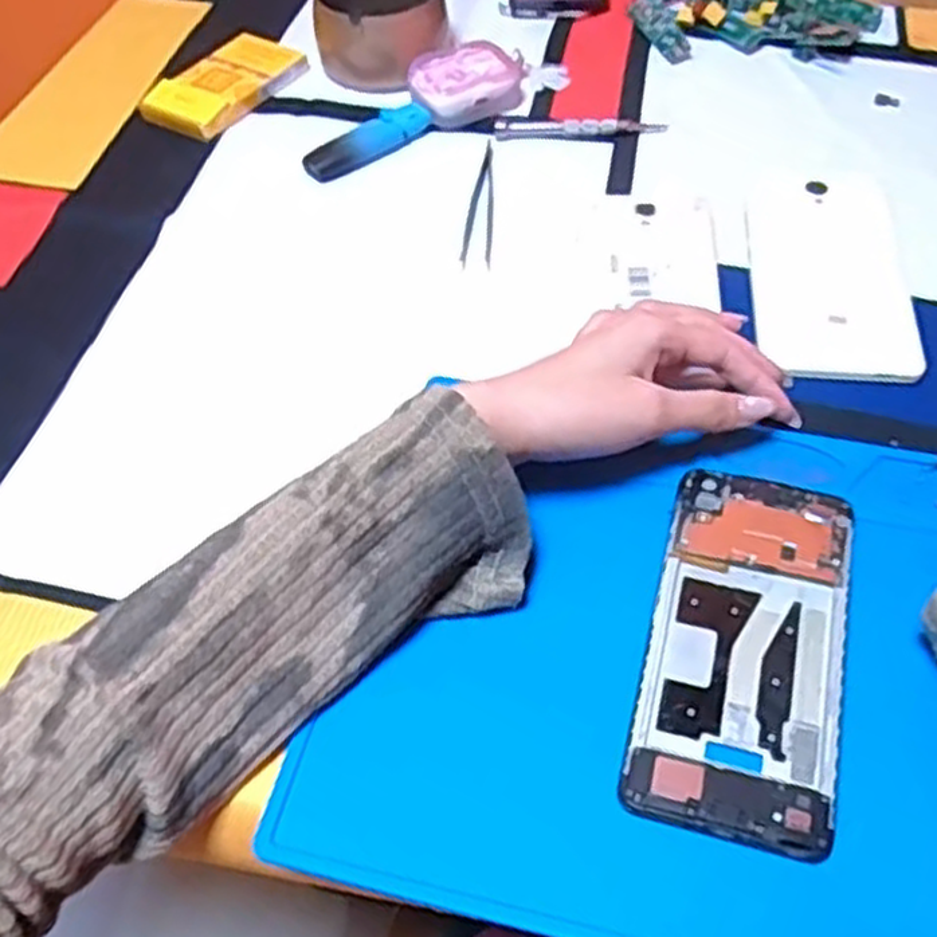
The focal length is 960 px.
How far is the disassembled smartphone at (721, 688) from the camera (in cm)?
36.4
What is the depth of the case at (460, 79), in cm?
60.6
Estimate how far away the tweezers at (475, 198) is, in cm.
54.5
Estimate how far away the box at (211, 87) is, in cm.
63.0
